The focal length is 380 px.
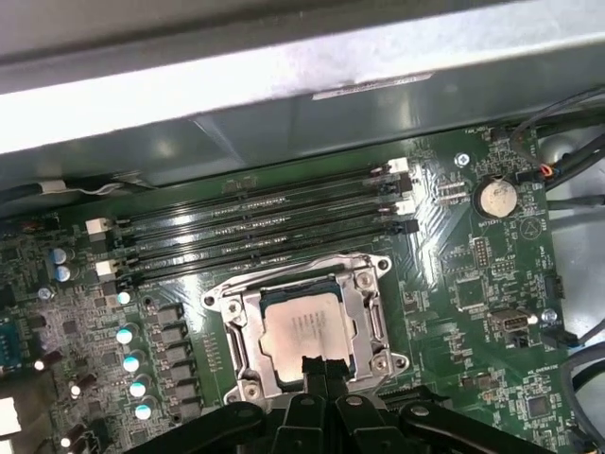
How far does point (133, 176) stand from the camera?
7.06 inches

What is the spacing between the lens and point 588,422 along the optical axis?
20.7 centimetres

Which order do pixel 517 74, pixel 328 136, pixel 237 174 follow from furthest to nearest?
pixel 237 174 → pixel 328 136 → pixel 517 74

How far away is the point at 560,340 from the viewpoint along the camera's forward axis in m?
0.20

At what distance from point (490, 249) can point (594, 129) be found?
0.10m

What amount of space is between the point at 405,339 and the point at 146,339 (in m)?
0.14

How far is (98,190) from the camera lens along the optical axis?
169 mm

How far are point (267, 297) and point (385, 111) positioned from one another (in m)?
0.11

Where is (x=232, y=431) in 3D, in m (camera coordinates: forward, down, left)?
(0.099, 0.054, 0.019)

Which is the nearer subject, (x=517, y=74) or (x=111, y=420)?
(x=517, y=74)

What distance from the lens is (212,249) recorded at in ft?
0.65

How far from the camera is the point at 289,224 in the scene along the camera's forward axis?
197mm

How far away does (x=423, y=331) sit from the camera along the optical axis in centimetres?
20.7

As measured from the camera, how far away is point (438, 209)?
20.2 cm

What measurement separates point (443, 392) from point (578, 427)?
83 millimetres

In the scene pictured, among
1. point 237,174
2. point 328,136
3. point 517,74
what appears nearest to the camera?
point 517,74

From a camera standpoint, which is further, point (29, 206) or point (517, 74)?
point (29, 206)

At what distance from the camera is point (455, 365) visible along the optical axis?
0.21 m

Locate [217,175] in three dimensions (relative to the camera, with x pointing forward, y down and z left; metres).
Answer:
(0.195, -0.029, 0.044)

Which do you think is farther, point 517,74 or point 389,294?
point 389,294

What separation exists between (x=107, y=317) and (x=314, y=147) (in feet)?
0.46

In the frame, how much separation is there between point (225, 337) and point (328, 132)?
0.12 meters

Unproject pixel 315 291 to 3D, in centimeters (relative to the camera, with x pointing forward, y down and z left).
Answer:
(19.6, 3.1, -0.7)
